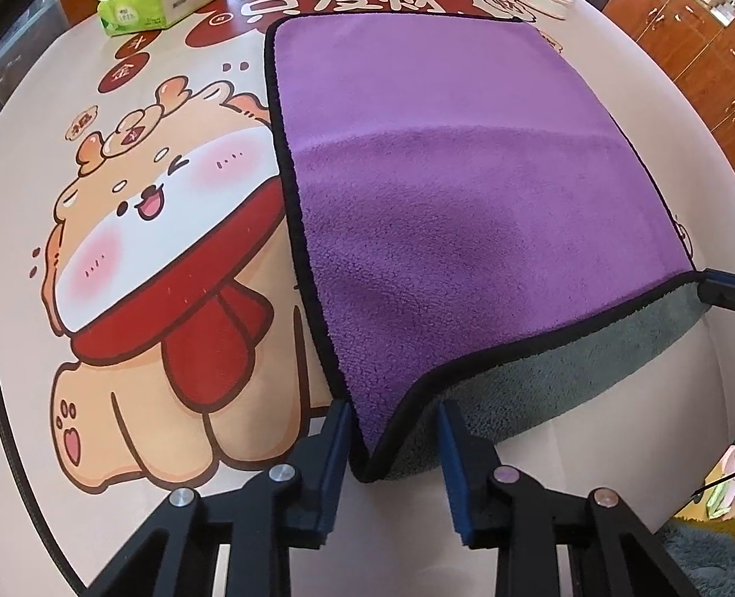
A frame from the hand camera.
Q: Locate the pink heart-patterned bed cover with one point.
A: I'd need a view that shows the pink heart-patterned bed cover, and this one doesn't.
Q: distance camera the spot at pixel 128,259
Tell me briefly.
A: The spot at pixel 128,259 is at a depth of 15cm.
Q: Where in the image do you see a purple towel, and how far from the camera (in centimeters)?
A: 461,185, 17cm
